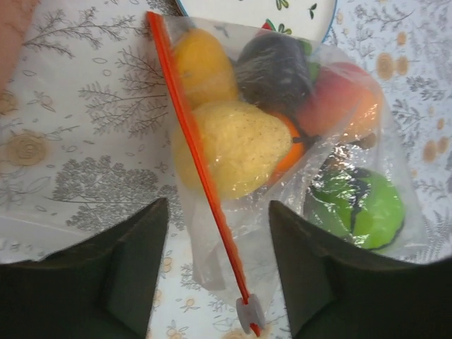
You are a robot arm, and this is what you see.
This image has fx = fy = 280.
Measured against the claw, the yellow lemon at (245, 140) lies right.
The approach-axis offset between the TCP and the yellow lemon at (245, 140) is 4.7 centimeters.
